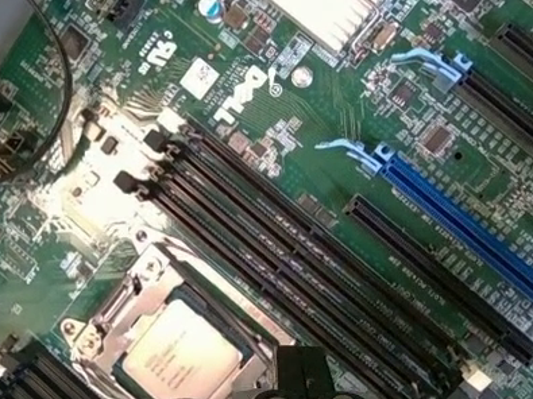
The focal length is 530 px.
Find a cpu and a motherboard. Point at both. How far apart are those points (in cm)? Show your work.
Cpu: at (180, 349), depth ≈ 22.2 cm
Motherboard: at (271, 181), depth ≈ 21.4 cm
Gap in the image plane ≈ 8.0 cm
Depth gap = 22.2 - 21.4 = 0.8 cm
Straight-line distance = √(gap in the image plane² + depth gap²) = √(8.0² + 0.8²) = 8.0 cm
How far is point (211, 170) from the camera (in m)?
0.213
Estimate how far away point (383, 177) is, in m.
0.205
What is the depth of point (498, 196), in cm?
19.9
